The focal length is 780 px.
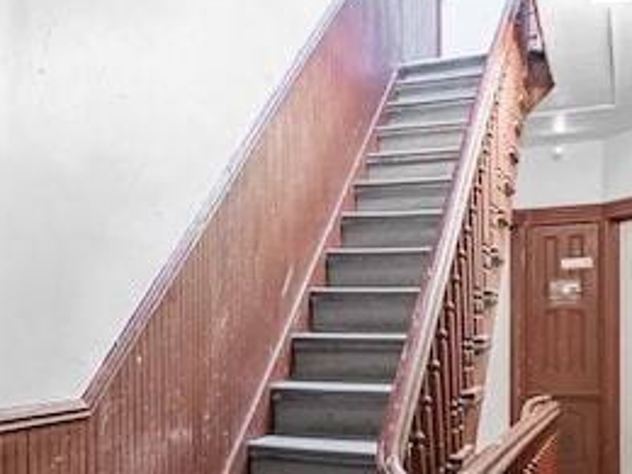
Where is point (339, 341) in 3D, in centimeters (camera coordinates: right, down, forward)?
(9, 43, 318)

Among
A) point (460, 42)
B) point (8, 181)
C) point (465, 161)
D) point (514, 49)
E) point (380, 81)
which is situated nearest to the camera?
point (8, 181)

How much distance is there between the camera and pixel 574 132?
5491mm

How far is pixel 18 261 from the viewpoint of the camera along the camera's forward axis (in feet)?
5.42

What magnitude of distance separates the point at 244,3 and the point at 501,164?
4.29 feet

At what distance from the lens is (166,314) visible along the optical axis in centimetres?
228

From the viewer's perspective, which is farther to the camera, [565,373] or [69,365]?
[565,373]

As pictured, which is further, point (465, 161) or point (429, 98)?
point (429, 98)

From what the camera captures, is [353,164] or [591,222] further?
[591,222]

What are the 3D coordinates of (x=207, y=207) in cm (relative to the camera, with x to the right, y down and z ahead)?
(-36, -9, 259)

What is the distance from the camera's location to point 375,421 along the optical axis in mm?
2868

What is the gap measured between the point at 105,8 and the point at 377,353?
1.68m

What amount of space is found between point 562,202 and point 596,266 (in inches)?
20.0

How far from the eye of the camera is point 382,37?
488 cm

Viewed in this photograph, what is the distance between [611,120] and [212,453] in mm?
3743

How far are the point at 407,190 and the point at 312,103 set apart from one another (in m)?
0.72

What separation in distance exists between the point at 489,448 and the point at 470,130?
114 centimetres

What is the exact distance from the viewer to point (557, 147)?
5741 millimetres

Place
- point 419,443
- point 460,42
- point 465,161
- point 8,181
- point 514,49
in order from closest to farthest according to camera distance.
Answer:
point 8,181
point 419,443
point 465,161
point 514,49
point 460,42

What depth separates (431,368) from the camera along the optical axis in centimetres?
209

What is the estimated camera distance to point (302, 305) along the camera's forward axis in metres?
3.40

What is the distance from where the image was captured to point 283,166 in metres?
3.26

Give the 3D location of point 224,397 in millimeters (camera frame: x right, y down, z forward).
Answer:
(-317, 557, 2651)
